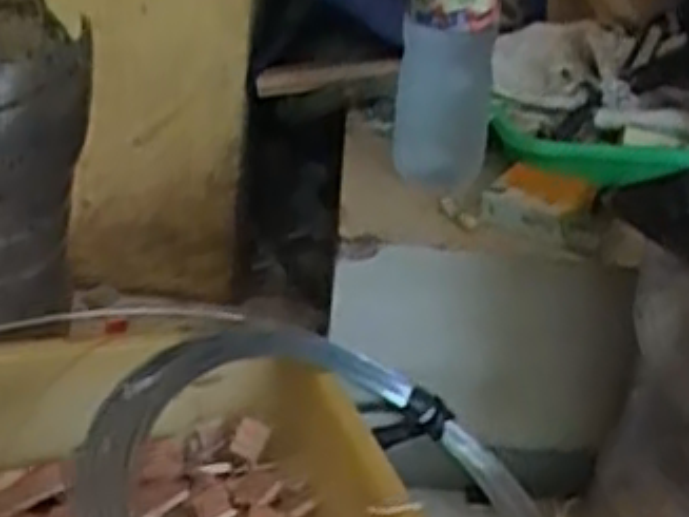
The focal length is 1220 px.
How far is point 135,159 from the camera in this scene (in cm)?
102.9

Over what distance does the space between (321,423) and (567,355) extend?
7.27 inches

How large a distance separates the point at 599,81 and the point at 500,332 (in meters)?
0.239

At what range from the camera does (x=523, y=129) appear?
3.026ft

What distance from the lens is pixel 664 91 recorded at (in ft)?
3.092

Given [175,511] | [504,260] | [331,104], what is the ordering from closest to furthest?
[175,511] < [504,260] < [331,104]

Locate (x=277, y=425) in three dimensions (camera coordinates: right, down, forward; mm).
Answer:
(-43, 108, 798)

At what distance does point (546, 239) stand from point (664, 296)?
0.450 feet

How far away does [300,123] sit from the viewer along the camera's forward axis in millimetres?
1121

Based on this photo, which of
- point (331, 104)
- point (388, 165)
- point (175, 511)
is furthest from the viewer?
point (331, 104)

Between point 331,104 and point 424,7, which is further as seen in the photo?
point 331,104

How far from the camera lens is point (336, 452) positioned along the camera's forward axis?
0.793 metres

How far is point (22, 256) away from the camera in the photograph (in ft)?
2.518

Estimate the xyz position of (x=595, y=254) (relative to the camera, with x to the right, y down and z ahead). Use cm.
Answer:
(17.0, -0.3, 81.7)

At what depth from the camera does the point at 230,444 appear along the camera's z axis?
792mm

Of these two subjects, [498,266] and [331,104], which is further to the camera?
[331,104]

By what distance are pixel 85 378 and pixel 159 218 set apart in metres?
0.343

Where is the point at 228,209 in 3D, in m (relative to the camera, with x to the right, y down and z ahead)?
(-0.100, -0.042, 1.061)

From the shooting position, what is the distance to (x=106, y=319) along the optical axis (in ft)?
2.560

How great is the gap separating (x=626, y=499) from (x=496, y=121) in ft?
1.020

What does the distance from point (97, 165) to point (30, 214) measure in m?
0.260

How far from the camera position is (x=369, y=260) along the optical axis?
79.0 cm
